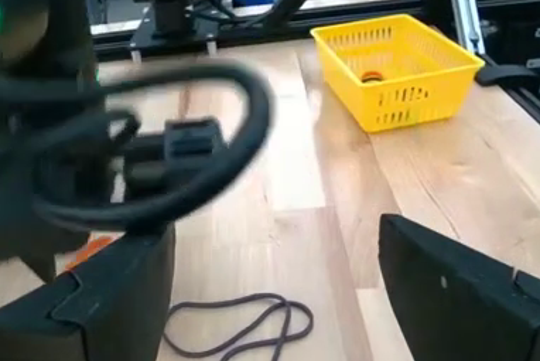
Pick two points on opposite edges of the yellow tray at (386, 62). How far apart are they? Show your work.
True size ≈ 14.3 cm
Edge pixels: (326, 83), (477, 58)
Size in the image = √((477 − 326)² + (83 − 58)²) = 153 px
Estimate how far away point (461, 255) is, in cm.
8.1
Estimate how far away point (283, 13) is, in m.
0.632
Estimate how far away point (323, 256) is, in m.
0.305
